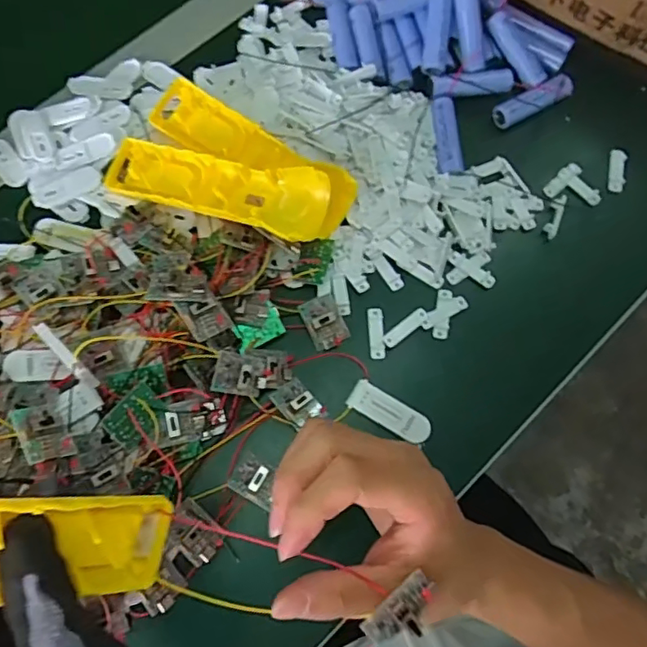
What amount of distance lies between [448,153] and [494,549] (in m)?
0.278

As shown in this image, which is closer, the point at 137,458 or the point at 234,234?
the point at 137,458

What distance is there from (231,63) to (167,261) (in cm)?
17.8

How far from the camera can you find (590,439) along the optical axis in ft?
3.621

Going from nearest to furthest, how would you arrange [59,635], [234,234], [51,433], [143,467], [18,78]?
[59,635], [51,433], [143,467], [234,234], [18,78]

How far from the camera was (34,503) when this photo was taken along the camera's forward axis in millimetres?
227

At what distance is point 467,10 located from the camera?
0.431 m

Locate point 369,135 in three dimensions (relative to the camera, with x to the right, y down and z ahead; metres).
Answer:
(0.035, -0.142, 0.428)

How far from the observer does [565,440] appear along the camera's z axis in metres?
1.106

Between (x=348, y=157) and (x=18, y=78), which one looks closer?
(x=348, y=157)

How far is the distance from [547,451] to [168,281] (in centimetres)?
95.6

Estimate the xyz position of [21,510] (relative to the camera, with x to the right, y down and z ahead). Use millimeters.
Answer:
(-118, 74, 223)

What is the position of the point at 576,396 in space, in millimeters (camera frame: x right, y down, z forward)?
(494, 143, 1110)

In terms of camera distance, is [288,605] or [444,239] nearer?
[288,605]

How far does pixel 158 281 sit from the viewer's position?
0.363m

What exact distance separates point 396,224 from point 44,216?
25.6cm

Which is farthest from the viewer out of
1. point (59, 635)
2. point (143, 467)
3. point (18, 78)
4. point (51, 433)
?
point (18, 78)

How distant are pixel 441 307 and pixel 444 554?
0.644 feet

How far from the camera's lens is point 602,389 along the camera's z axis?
1.122 metres

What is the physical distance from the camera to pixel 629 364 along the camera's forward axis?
1.209 metres

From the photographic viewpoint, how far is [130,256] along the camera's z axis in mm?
398

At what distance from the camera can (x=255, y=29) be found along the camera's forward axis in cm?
46.7

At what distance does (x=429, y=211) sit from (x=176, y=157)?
0.188 m
